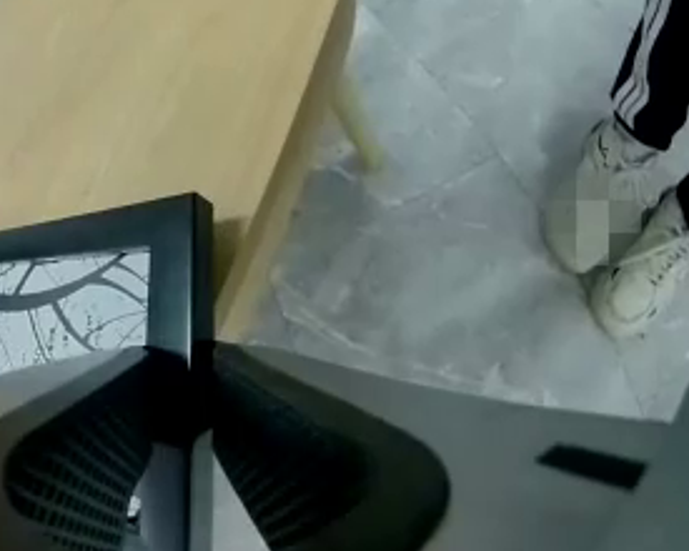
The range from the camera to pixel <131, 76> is 6.3 in.
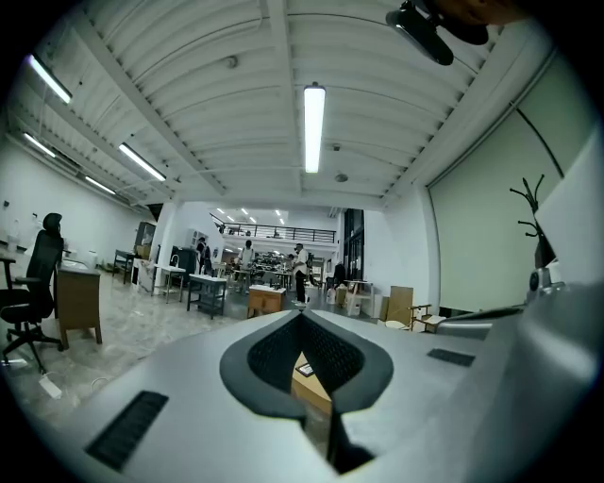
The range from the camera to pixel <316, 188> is 117.6 in.
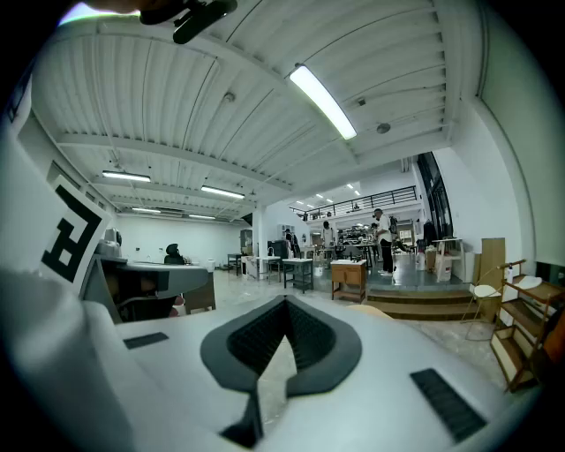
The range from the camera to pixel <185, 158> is 76.4 in.
